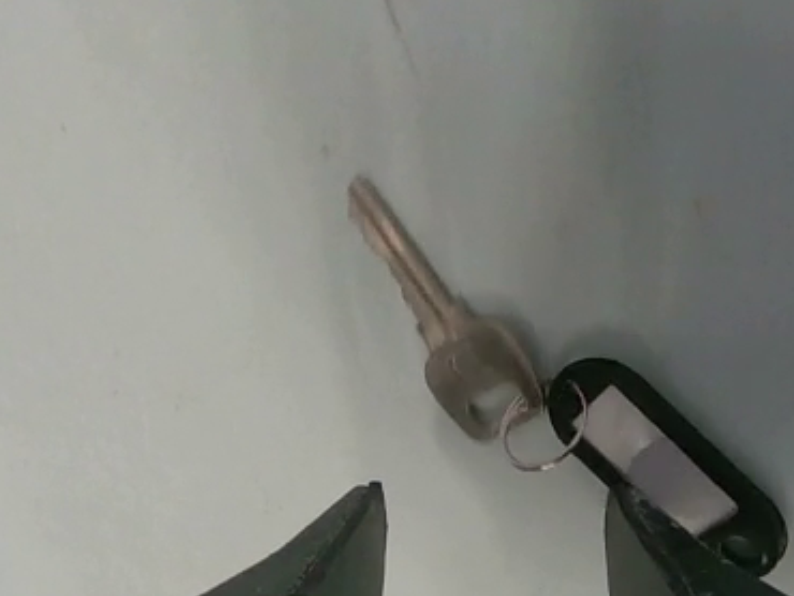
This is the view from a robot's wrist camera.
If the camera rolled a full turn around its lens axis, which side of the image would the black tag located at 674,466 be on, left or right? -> right
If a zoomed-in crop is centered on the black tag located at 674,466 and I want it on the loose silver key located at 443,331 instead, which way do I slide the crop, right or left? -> left
